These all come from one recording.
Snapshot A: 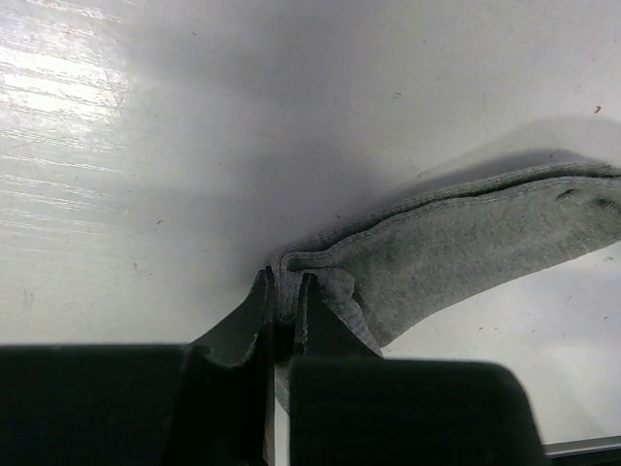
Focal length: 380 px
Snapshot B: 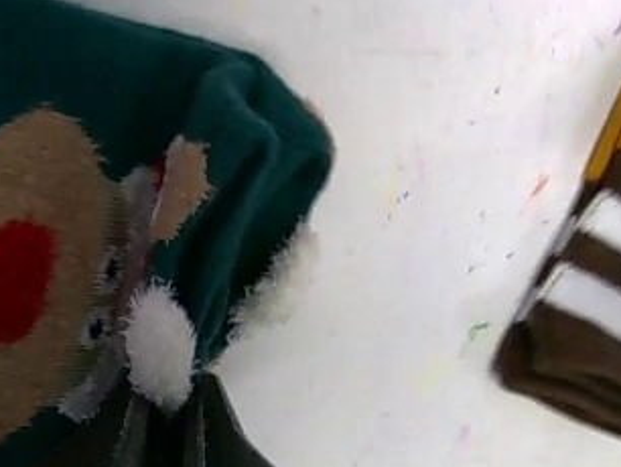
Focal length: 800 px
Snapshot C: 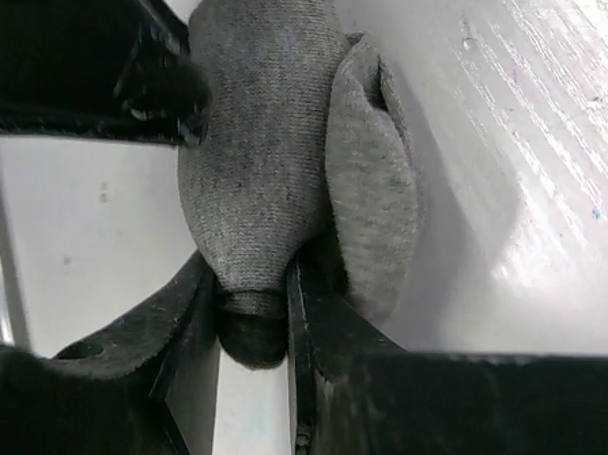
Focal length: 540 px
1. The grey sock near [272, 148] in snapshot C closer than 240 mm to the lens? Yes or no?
yes
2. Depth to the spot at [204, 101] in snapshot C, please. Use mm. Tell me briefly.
Around 99 mm.
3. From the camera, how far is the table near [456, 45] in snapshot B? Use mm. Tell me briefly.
About 176 mm from the camera.
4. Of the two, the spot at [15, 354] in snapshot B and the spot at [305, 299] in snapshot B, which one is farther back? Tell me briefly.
Looks like the spot at [305, 299] in snapshot B.
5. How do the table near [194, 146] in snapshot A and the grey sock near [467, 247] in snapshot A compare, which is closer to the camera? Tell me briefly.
It's the table.
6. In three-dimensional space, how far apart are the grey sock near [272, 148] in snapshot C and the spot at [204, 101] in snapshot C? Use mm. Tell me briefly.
~23 mm
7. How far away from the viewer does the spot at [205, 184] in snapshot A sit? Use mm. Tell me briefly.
About 126 mm from the camera.
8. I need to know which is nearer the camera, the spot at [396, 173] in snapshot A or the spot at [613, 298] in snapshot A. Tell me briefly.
The spot at [396, 173] in snapshot A is closer to the camera.
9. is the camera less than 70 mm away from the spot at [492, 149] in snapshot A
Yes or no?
no
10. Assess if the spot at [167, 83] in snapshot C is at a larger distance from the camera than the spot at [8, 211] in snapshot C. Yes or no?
no
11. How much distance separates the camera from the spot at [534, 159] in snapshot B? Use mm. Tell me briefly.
The spot at [534, 159] in snapshot B sits about 201 mm away.
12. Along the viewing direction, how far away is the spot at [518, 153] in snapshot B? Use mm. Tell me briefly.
Depth: 197 mm.
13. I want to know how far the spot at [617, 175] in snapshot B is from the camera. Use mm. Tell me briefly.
Roughly 211 mm from the viewpoint.
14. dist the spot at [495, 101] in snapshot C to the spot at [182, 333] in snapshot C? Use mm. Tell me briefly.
Just about 94 mm.
